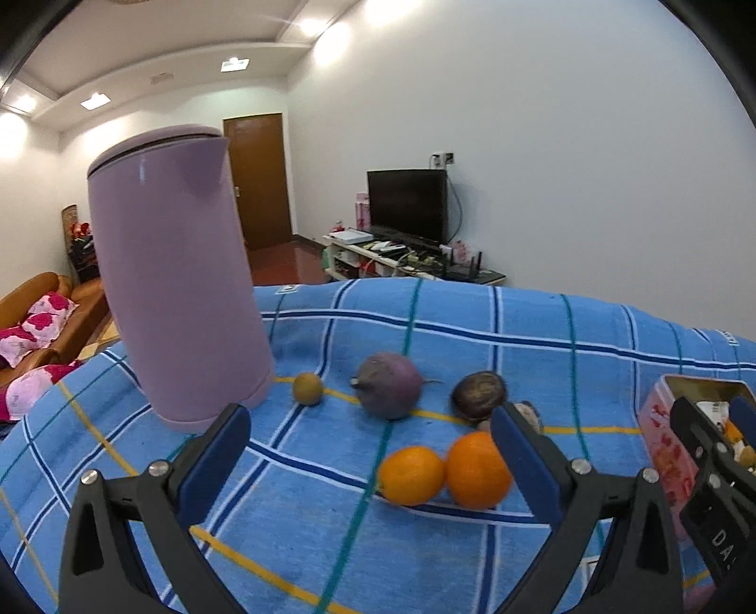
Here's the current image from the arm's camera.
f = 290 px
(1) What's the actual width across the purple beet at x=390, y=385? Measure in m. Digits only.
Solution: 0.049
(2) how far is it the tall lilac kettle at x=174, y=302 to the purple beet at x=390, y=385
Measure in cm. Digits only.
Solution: 16.0
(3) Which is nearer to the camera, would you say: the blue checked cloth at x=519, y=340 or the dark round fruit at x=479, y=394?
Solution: dark round fruit
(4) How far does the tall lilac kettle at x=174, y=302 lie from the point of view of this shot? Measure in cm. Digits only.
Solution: 16.3
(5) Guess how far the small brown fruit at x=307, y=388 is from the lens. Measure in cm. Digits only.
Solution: 22.7
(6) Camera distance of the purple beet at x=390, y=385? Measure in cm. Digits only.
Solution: 19.7
